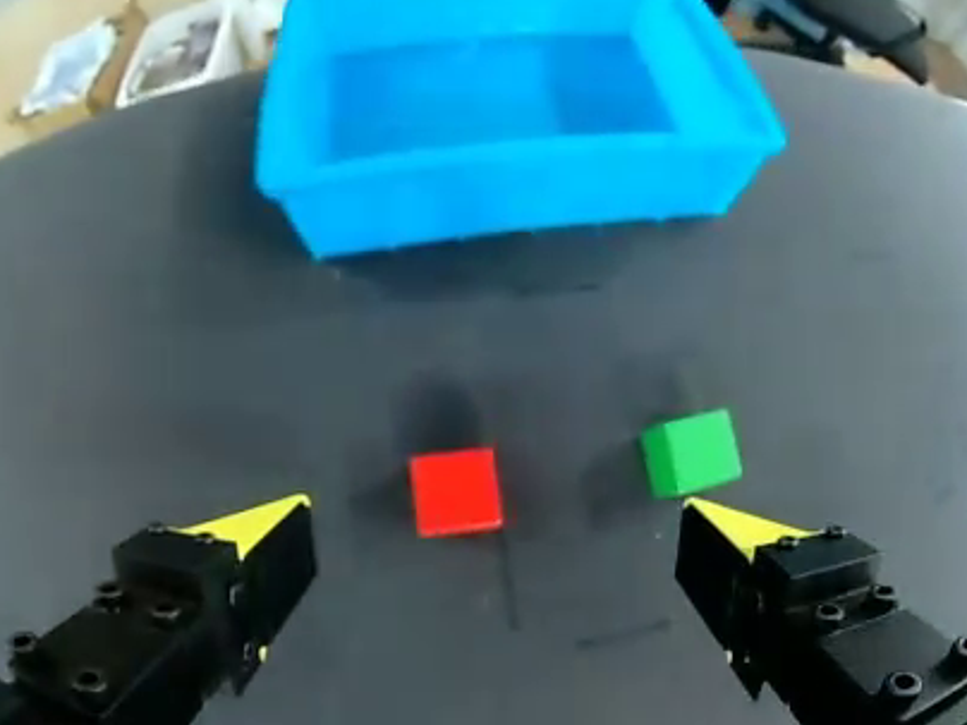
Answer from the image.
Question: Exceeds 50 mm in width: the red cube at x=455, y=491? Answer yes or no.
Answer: No

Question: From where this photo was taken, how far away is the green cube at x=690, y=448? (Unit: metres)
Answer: 0.186 m

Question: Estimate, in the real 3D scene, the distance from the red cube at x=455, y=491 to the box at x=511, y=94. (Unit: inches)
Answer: 8.8 in

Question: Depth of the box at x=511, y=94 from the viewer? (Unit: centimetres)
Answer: 28.0 cm

